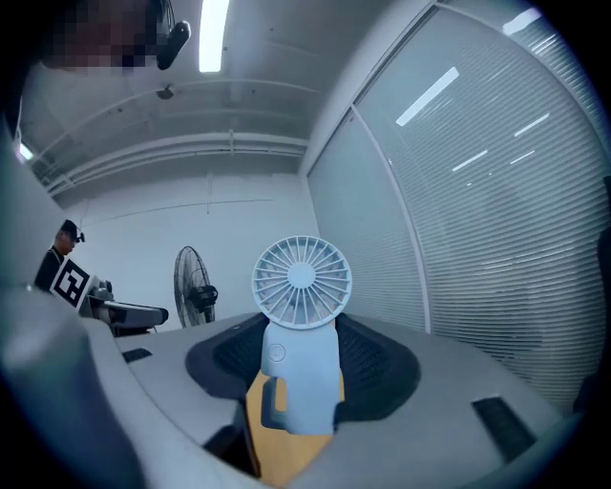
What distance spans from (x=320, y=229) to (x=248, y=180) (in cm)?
126.7

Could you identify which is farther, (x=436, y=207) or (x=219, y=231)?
(x=219, y=231)

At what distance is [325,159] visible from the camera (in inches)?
58.51

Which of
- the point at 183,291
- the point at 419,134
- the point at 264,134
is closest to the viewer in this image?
the point at 419,134

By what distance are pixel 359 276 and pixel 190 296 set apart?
1.398 m

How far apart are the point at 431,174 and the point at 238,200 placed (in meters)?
2.022

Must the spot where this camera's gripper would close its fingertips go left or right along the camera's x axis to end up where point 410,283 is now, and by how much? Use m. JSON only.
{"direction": "right", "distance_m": 0.668}

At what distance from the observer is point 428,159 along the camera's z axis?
574 millimetres

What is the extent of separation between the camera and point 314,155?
1.649 metres

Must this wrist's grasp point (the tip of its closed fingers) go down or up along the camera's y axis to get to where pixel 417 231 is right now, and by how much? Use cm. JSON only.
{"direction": "up", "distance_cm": 11.8}

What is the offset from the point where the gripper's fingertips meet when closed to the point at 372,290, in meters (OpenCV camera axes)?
(0.558, 0.338, 0.974)

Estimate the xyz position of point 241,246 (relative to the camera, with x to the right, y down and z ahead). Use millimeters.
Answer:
(-781, 50, 1677)

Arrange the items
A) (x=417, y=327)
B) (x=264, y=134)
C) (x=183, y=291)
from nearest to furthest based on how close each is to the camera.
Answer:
(x=417, y=327) < (x=183, y=291) < (x=264, y=134)

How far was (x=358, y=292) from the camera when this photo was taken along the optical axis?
124.4 cm

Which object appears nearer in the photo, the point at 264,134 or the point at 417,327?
the point at 417,327

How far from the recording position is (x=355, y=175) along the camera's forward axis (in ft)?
3.653

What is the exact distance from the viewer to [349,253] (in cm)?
131.9

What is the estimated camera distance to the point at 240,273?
5.224ft

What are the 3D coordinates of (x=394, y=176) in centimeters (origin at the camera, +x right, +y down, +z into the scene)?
(57.2, -42.6, 78.8)

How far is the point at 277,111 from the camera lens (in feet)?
5.606

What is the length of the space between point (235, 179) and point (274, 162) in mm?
706

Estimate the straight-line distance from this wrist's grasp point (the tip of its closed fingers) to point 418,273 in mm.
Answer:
920

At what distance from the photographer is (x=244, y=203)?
183.4 cm

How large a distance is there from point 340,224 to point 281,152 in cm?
134.5

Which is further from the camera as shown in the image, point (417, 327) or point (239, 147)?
point (239, 147)

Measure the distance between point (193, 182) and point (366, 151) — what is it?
2178 mm

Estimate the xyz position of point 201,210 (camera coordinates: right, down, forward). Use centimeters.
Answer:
(-133.8, -41.8, 162.0)
